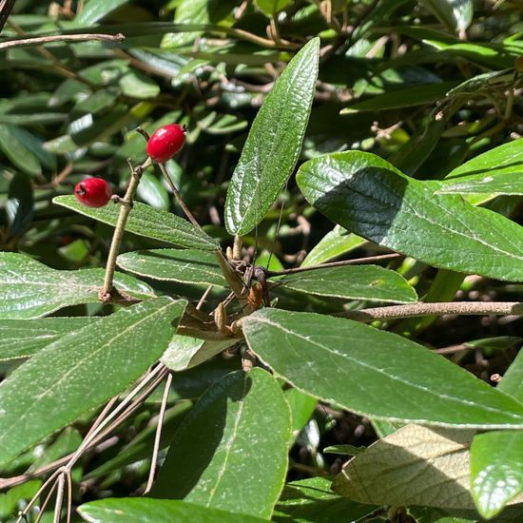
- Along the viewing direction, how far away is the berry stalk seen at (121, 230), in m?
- roughly 0.229 m
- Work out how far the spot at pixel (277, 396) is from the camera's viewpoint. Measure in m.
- roughly 0.243 m
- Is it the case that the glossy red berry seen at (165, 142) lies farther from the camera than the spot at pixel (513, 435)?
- yes
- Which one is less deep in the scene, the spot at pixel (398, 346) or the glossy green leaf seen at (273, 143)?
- the spot at pixel (398, 346)
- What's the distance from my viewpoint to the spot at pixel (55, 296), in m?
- roughly 0.275 m
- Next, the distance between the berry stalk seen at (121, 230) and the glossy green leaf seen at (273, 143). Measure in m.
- roughly 0.057 m
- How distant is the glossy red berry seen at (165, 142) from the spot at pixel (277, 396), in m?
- roughly 0.055 m
